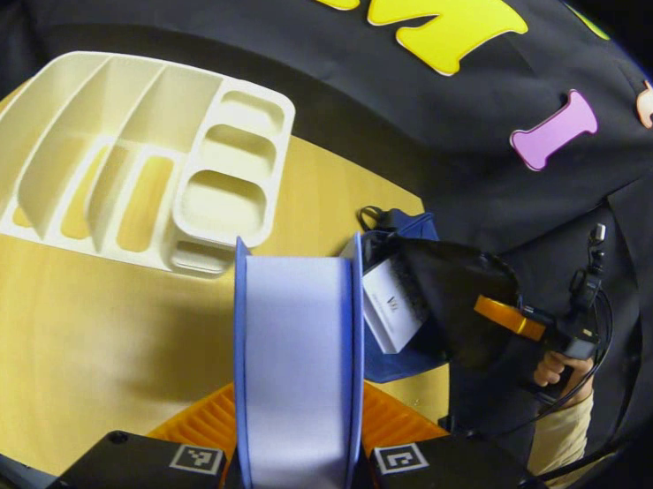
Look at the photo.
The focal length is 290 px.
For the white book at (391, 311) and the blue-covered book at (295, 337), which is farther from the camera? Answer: the white book
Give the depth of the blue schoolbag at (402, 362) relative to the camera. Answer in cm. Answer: 44.4 cm
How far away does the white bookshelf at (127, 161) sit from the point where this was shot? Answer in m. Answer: 0.315 m
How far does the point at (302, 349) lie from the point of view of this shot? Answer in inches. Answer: 3.3 in
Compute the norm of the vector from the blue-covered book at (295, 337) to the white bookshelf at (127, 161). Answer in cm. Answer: 40.0 cm
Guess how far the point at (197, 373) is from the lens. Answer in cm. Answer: 27.9 cm
